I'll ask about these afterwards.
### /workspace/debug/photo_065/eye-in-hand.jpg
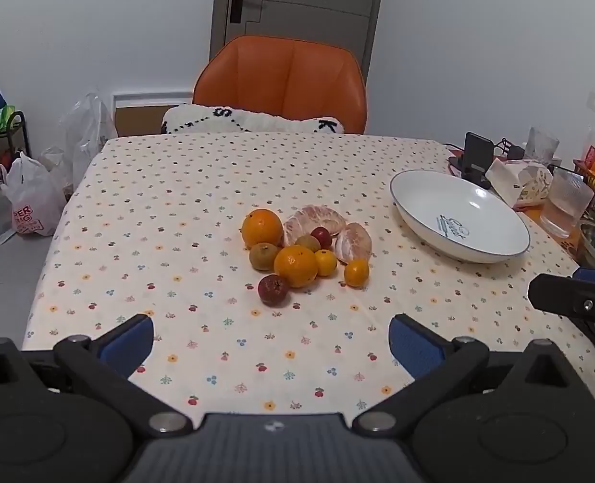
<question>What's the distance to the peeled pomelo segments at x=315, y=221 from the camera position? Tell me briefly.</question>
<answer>Estimated at 402 mm.</answer>
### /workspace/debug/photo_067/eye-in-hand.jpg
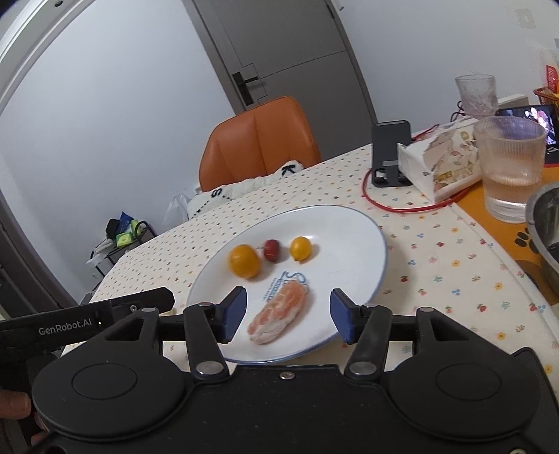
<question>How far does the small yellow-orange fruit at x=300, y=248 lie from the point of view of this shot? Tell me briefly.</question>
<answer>The depth is 285 mm.</answer>
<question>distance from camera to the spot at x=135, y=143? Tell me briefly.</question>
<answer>1591 mm.</answer>
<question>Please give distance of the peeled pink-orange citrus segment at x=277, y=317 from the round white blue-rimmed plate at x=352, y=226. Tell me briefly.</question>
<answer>Somewhere around 122 mm.</answer>
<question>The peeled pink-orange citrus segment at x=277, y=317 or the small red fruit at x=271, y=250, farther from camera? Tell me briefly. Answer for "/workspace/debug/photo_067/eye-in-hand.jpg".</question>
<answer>The small red fruit, by depth.</answer>
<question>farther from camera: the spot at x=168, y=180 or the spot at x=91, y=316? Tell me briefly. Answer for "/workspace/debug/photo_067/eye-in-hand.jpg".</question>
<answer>The more distant is the spot at x=168, y=180.</answer>
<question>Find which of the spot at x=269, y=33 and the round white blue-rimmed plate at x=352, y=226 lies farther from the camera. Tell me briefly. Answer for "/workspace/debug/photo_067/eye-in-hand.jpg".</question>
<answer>the spot at x=269, y=33</answer>
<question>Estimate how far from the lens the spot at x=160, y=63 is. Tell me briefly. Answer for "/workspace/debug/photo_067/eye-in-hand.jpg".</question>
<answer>Depth: 1344 mm.</answer>
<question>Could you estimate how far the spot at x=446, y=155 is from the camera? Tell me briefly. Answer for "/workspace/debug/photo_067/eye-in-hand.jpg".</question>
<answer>About 251 mm.</answer>
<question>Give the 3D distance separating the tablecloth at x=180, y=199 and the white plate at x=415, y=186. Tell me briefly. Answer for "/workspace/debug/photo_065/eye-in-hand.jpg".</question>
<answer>It's about 327 mm.</answer>
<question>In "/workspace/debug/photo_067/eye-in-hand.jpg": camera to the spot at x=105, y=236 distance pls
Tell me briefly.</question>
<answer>Around 1914 mm.</answer>
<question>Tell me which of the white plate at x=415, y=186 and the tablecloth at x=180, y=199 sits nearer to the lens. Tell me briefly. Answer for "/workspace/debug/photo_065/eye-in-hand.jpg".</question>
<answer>Going with the tablecloth.</answer>
